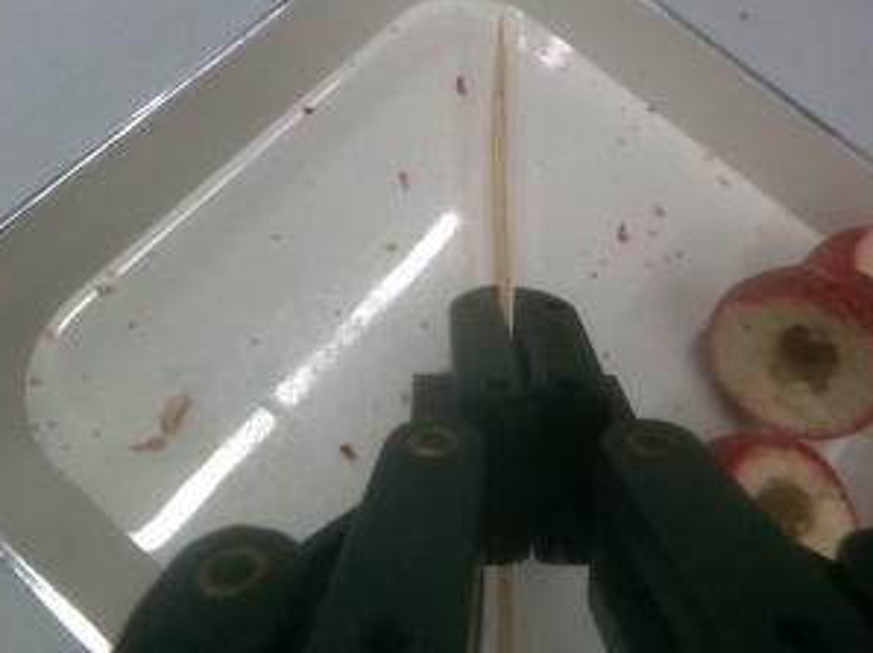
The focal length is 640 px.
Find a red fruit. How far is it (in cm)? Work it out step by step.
Location: (812, 349)
Endpoints: (812, 267), (812, 437)
Apparent size = 437 − 267 = 170 px
Actual size ≈ 3.0 cm
Distance from the camera = focal length × actual size ÷ apparent size = 640 × 3.0 ÷ 170 = 11.3 cm
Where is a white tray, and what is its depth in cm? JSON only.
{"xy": [235, 265], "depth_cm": 11.9}
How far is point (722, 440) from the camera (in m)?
0.108
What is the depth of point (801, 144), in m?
0.132
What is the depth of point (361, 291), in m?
0.121
